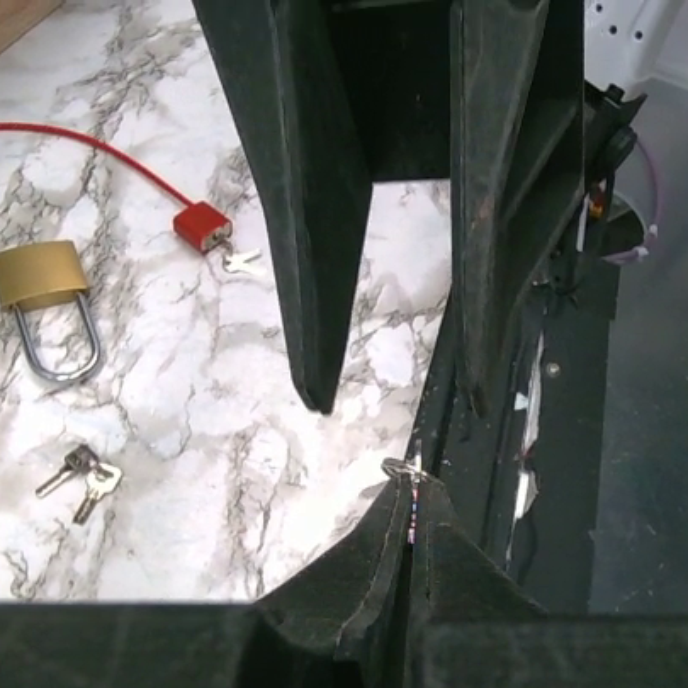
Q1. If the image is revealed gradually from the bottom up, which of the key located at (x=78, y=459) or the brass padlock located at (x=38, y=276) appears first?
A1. the key

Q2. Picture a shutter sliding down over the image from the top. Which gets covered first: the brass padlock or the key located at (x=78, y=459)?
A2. the brass padlock

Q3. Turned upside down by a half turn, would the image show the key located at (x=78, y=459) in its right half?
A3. yes

